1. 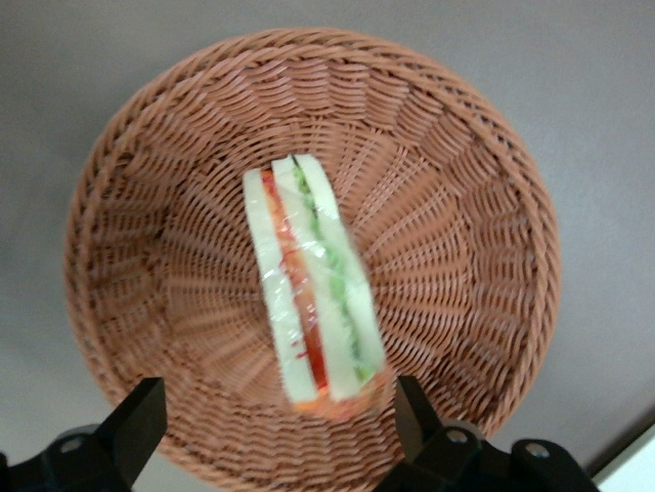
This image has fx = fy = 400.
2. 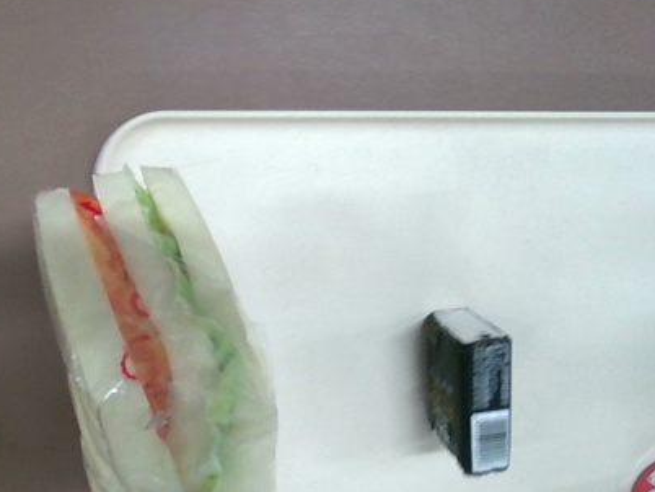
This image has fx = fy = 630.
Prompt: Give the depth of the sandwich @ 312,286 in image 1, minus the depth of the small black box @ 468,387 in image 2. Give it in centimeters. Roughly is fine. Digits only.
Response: -13

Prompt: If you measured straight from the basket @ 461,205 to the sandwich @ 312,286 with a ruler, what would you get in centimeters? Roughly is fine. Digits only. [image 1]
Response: 13

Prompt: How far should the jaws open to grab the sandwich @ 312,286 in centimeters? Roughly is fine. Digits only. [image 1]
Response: 5

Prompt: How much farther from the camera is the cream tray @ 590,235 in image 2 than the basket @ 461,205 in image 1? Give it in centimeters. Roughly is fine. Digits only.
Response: 9

